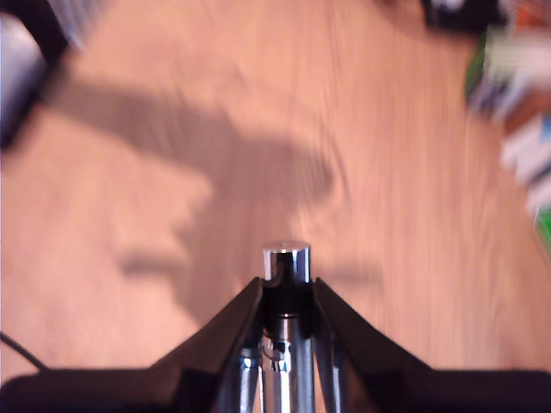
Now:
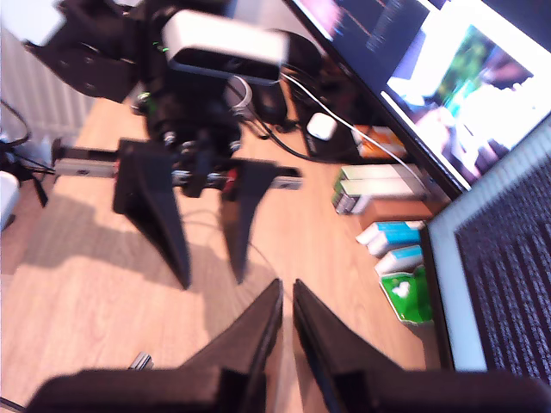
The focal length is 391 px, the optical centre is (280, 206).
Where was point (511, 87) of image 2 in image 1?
out of view
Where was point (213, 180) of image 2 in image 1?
out of view
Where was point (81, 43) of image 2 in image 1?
out of view
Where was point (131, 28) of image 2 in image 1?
out of view
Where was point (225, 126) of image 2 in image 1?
out of view
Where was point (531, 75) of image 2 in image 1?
out of view
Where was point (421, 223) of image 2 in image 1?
out of view
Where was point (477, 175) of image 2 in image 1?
out of view
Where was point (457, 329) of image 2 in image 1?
out of view
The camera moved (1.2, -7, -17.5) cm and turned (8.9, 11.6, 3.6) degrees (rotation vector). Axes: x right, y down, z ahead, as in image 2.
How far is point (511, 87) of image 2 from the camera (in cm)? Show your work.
Same point in image 1: out of view, so can't triangulate
Depth ≈ 48.2 cm
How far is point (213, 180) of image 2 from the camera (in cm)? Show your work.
Same point in image 1: out of view, so can't triangulate
Depth ≈ 28.4 cm
